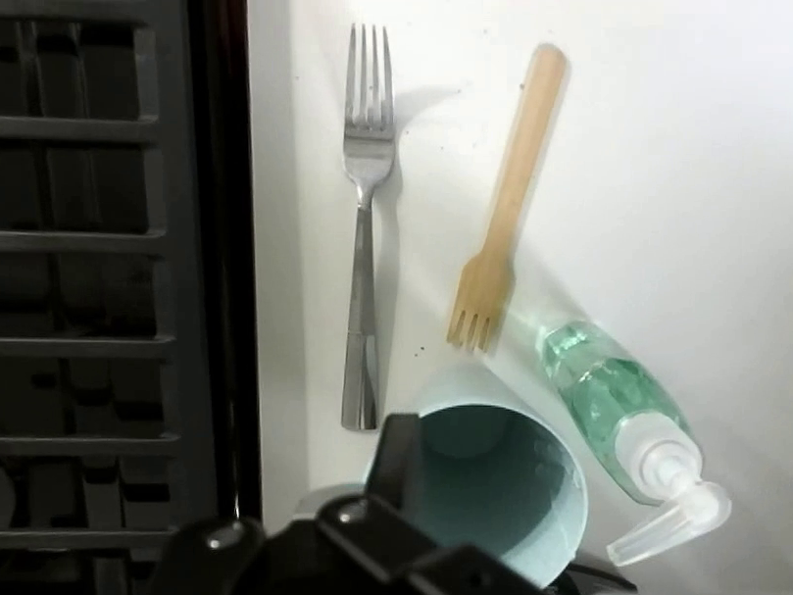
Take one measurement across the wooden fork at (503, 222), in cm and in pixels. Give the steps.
Real size ~ 16.2 cm
Edge pixels: (467, 349), (554, 46)
Size in the image = sqrt((554 - 467)**2 + (349 - 46)**2) = 315 px
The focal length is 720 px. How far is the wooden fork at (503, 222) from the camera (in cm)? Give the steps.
Distance = focal length * real size / size in the image = 720 * 16.2 / 315 = 37.0 cm
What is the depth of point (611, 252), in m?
0.388
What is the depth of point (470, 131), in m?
0.369
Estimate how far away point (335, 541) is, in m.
0.108
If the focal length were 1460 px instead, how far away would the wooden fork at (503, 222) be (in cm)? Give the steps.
Distance = focal length * real size / size in the image = 1460 * 16.2 / 315 = 75.1 cm
